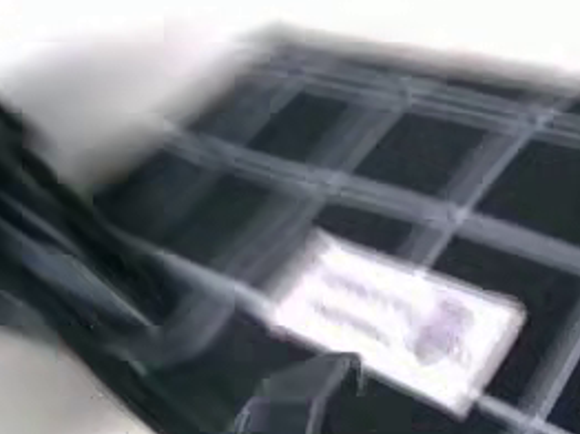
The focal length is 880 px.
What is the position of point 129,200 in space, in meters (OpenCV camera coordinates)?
(-0.043, -0.004, 0.253)

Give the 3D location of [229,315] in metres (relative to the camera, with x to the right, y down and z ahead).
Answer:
(-0.014, 0.023, 0.208)

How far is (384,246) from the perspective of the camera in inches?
7.92

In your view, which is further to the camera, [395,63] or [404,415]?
[395,63]

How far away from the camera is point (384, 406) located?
17.4cm

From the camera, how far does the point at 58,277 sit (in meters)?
0.20

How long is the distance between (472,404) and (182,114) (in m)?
0.14

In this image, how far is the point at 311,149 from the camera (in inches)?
9.28

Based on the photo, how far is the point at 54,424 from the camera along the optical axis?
21.4cm

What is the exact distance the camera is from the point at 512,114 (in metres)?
0.21

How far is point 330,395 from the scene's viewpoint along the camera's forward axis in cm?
8.3

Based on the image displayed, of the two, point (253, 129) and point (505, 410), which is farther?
point (253, 129)

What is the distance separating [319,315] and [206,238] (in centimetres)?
4.5

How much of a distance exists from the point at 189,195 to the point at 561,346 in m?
0.12

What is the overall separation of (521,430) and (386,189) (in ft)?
0.25

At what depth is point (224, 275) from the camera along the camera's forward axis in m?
0.22

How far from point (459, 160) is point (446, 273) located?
0.03m

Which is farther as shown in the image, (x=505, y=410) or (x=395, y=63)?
(x=395, y=63)

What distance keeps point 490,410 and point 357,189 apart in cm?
7.4

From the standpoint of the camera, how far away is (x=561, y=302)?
0.17 metres

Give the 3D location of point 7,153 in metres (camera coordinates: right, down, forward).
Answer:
(-0.062, -0.014, 0.210)
